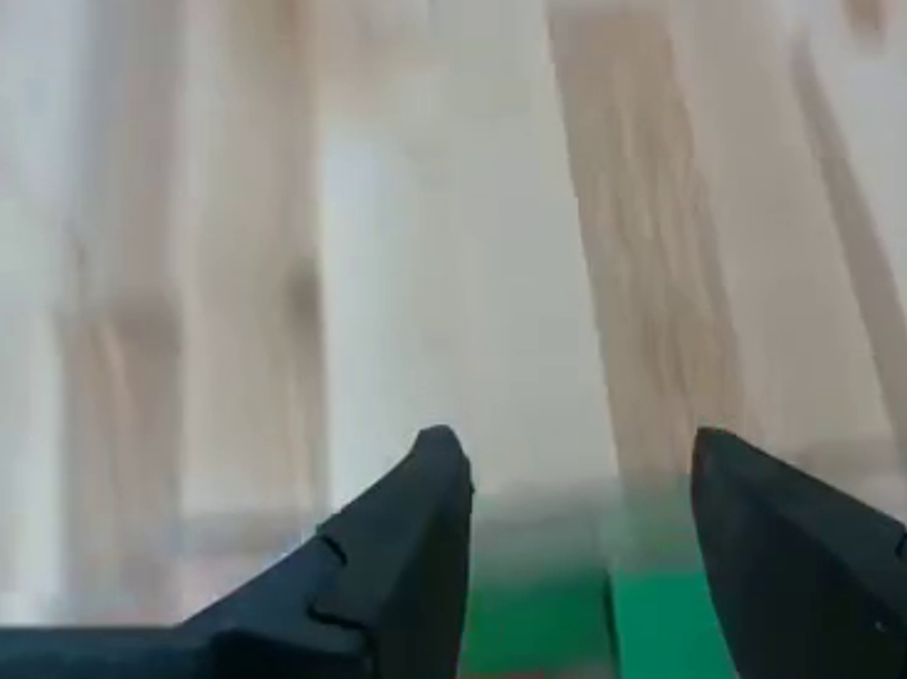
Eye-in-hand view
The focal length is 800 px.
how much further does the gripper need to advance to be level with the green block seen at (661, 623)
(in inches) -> Looks like 3.2 in.
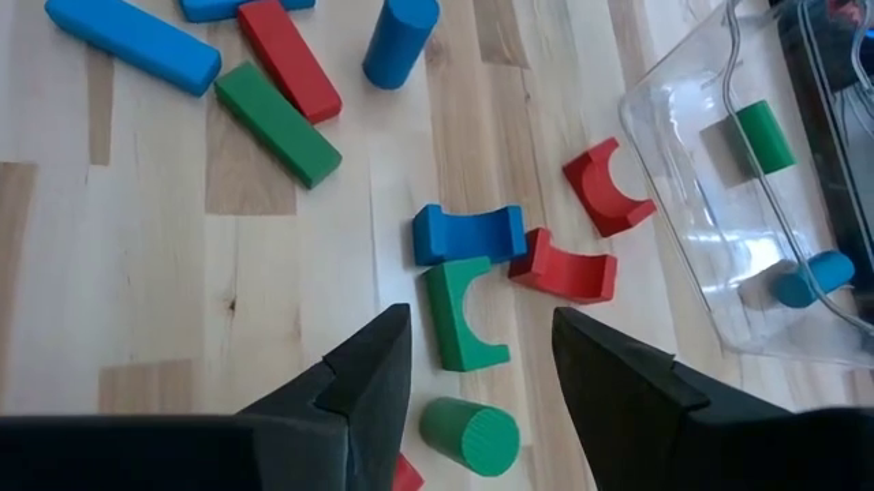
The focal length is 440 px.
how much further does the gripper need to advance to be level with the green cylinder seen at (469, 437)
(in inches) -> Looks like 2.2 in.
